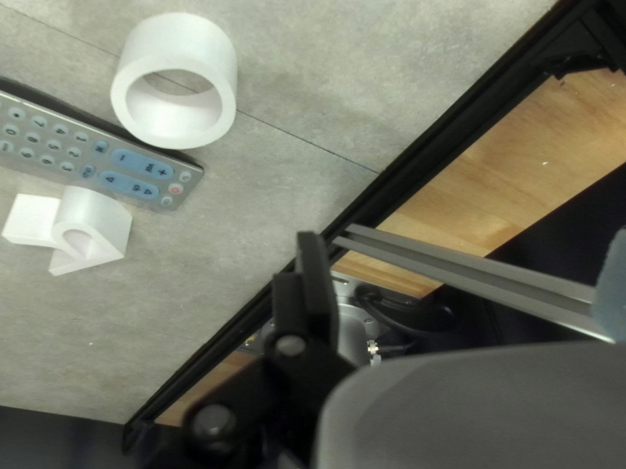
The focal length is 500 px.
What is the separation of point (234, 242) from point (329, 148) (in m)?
0.128

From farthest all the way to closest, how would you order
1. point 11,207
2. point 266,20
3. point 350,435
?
1. point 11,207
2. point 266,20
3. point 350,435

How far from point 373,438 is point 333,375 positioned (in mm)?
27

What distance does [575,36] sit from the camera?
0.892 ft

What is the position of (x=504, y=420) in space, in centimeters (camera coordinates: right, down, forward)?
(2.8, 2.7, 7.6)

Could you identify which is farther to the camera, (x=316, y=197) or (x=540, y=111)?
(x=316, y=197)

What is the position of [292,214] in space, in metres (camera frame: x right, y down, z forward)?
(-0.017, -0.016, 0.404)

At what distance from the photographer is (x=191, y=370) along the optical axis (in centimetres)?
58.6

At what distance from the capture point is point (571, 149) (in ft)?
1.224

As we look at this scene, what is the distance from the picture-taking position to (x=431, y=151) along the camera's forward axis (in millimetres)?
343

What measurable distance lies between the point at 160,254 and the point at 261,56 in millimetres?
212

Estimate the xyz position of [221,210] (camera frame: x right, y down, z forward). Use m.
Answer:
(-0.073, -0.019, 0.395)

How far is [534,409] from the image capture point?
0.078m

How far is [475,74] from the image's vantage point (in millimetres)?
315

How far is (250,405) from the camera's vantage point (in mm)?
101

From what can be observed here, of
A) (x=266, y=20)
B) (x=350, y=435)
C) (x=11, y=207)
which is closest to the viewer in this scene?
(x=350, y=435)

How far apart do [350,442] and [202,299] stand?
0.437 meters

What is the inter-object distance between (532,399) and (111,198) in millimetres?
342

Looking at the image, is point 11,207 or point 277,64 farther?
point 11,207

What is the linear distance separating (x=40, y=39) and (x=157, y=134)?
8.2 cm

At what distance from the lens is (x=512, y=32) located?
11.65 inches

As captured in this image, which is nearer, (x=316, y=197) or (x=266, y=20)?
(x=266, y=20)

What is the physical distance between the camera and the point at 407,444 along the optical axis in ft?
0.241
